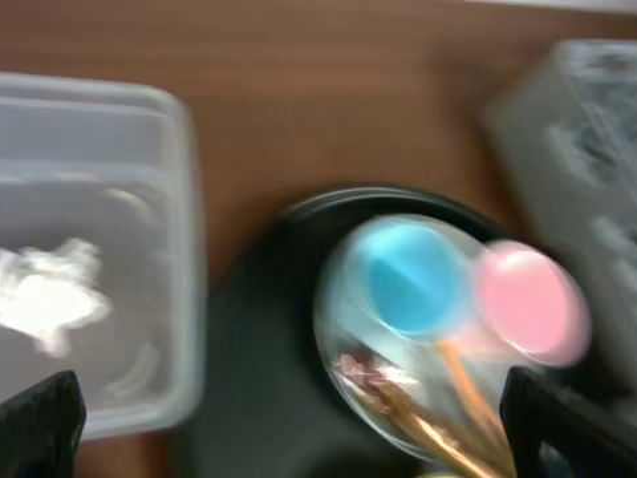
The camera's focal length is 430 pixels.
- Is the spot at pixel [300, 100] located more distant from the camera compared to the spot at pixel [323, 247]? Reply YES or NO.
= YES
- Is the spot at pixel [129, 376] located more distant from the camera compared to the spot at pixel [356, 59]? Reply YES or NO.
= NO
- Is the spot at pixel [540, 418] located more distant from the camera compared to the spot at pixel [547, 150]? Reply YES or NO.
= NO
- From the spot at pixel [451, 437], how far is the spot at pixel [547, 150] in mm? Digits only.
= 291
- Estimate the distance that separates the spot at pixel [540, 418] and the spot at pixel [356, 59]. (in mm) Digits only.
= 446
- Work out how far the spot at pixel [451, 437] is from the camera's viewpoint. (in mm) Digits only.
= 294
